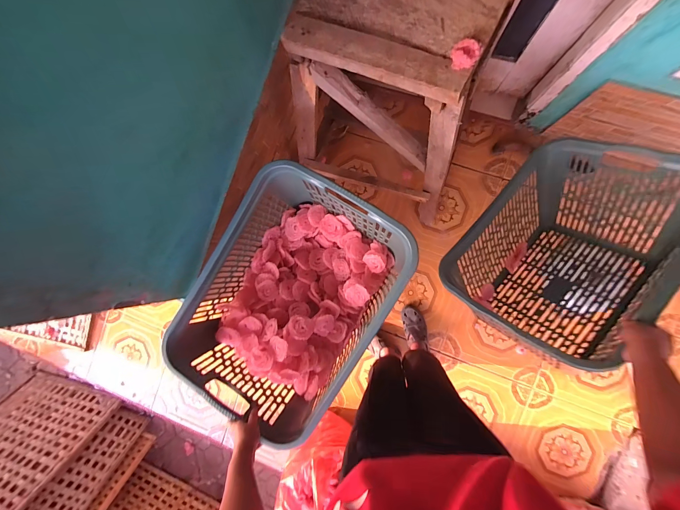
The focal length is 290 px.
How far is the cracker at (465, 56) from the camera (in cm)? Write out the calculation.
Endpoints: (465, 38), (465, 69)
True size ≈ 5.1 cm
Size in pixels = 69 − 38 = 31 px
Depth = focal length × true size / size in pixels = 290 × 5.1 / 31 = 47.7 cm
